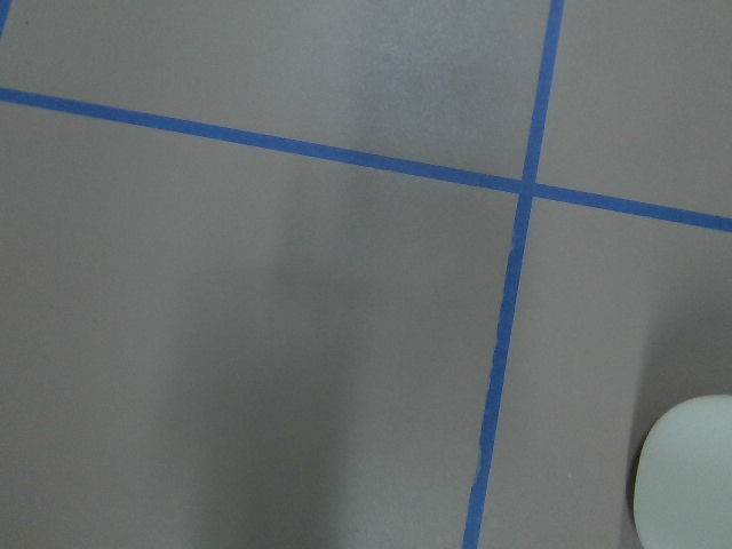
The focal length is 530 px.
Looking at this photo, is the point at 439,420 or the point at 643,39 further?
the point at 643,39

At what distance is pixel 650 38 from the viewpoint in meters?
0.39

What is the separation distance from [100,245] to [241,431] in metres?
0.16

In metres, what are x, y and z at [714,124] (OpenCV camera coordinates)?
(0.251, -0.108, 0.381)

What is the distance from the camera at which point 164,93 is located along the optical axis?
0.38 m

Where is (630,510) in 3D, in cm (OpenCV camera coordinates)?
(17.5, 15.8, 35.0)

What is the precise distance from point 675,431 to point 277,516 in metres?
0.26

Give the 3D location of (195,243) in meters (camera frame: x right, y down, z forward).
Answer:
(-0.121, -0.021, 0.370)

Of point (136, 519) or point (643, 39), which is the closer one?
point (136, 519)

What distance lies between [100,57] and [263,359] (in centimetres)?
25.1

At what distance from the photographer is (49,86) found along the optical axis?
38.3 centimetres

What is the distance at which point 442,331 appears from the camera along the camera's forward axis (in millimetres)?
364

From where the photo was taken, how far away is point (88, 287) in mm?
367

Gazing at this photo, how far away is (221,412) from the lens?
1.173 feet

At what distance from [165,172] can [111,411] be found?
6.65 inches

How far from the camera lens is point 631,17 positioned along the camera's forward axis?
39.0 centimetres

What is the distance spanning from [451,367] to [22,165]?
0.34 meters

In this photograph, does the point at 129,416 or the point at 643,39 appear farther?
the point at 643,39

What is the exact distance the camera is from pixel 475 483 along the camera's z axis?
13.90 inches

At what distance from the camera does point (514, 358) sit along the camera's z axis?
1.189 feet

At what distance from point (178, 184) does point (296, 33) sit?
0.14 metres
